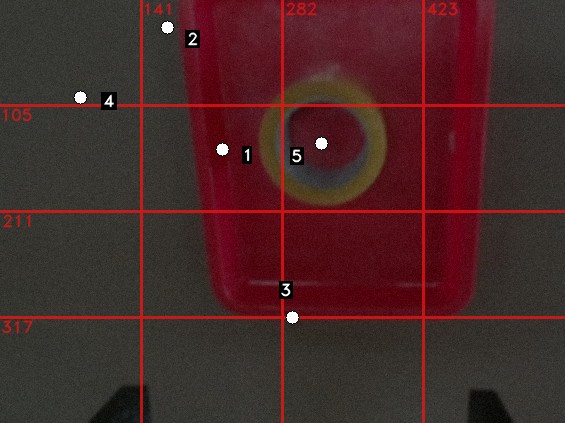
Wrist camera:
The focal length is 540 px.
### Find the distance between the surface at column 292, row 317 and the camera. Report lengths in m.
0.569 metres.

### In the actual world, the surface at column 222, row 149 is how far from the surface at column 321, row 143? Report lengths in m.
0.096 metres.

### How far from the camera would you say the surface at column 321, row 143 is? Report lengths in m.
0.522 metres.

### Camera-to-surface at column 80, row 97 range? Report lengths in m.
0.548 metres.

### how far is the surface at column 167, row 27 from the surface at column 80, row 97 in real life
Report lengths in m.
0.114 metres.

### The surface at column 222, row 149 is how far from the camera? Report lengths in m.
0.532 metres.

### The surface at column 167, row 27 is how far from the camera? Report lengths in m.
0.507 metres.

